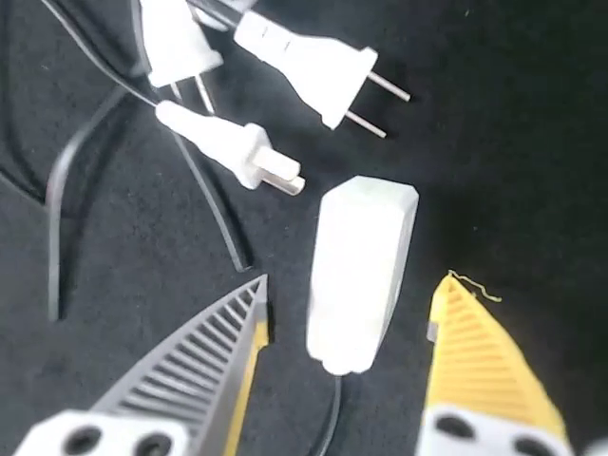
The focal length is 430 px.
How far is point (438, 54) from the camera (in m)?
0.128
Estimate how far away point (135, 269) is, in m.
0.166
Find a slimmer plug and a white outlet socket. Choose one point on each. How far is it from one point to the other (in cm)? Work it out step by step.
Slimmer plug: at (229, 146), depth ≈ 13.2 cm
White outlet socket: at (361, 271), depth ≈ 11.0 cm
Offset across the image ≈ 5.1 cm
Depth offset = 13.2 - 11.0 = 2.2 cm
Total distance = sqrt(offset across the image^2 + depth offset^2) = sqrt(5.1^2 + 2.2^2) = 5.6 cm
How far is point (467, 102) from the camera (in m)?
0.127
